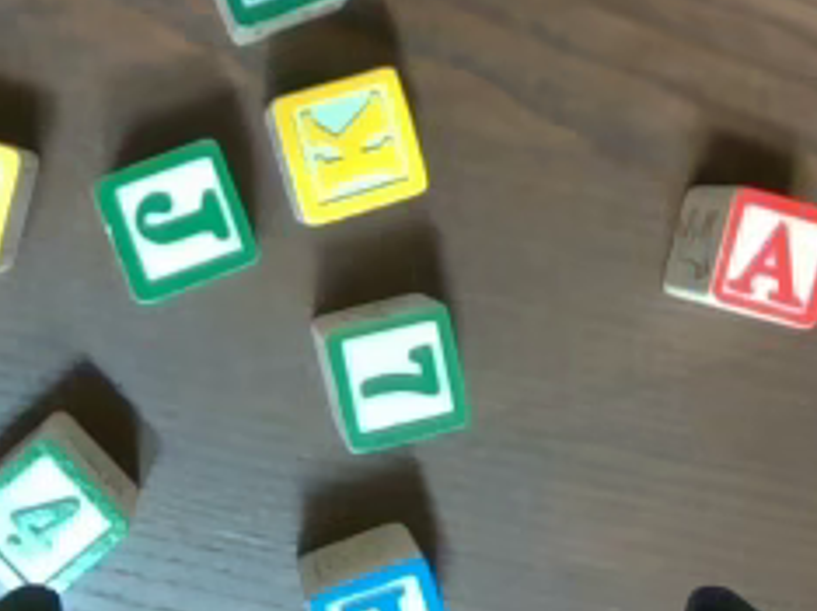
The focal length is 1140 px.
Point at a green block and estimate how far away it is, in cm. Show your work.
Location: (169, 204)
Endpoints: (151, 158), (201, 285)
Size in the image = √((201 − 151)² + (285 − 158)²) = 136 px
Actual size ≈ 3.0 cm
Depth = focal length × actual size ÷ size in the image = 1140 × 3.0 ÷ 136 = 25.1 cm
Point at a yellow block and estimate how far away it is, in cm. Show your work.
Location: (340, 127)
Endpoints: (281, 166), (412, 130)
Size in the image = √((412 − 281)² + (166 − 130)²) = 136 px
Actual size ≈ 3.1 cm
Depth = focal length × actual size ÷ size in the image = 1140 × 3.1 ÷ 136 = 26.0 cm
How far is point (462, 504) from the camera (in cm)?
29.8
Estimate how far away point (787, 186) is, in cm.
30.6
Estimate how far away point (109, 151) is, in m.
0.281
